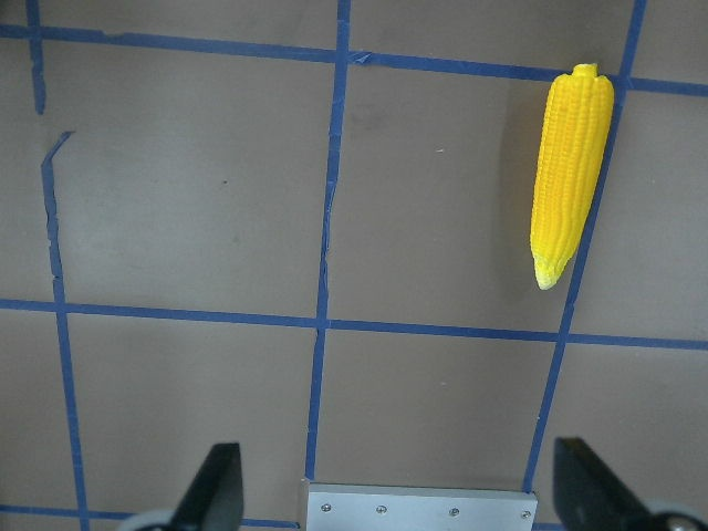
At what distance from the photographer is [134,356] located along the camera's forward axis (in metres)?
0.494

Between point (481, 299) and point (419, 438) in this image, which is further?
point (419, 438)

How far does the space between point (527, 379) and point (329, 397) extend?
0.199m

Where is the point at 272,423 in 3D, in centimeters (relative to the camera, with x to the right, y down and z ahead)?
(-8.4, 15.8, 52.2)

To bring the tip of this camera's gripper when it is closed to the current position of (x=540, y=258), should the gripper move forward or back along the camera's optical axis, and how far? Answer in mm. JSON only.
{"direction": "forward", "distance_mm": 281}

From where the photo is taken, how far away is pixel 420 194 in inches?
17.75

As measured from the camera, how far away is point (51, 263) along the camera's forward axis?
46.2 centimetres

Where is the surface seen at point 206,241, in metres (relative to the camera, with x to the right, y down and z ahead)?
(-0.133, -0.023, 0.459)

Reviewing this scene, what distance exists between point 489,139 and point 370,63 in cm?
11.9

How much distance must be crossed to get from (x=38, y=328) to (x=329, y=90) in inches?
13.69

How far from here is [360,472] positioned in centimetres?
54.5

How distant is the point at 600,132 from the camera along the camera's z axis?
1.297ft

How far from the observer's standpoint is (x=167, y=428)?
20.50 inches

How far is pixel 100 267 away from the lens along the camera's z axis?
1.521ft

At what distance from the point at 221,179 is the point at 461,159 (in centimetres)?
20.7

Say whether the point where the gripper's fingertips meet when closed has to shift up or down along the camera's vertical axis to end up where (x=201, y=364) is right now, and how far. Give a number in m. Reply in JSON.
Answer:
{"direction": "down", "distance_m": 0.037}

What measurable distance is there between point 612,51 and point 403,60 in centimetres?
17.1

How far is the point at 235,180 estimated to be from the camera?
44.3cm

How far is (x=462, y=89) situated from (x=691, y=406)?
0.407 m

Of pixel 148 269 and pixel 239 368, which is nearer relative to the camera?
pixel 148 269

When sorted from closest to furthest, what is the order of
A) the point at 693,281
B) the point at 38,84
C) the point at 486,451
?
1. the point at 38,84
2. the point at 693,281
3. the point at 486,451

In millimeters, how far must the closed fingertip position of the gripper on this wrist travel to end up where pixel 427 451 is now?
407

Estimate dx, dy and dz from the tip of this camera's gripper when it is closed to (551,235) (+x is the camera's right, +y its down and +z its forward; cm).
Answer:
(15.1, -8.5, 26.7)

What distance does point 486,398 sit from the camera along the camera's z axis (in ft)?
1.708

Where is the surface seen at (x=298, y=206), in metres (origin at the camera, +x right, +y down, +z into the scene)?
(-0.050, -0.054, 0.452)

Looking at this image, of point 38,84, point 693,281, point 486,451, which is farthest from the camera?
point 486,451

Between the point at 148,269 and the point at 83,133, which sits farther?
the point at 148,269
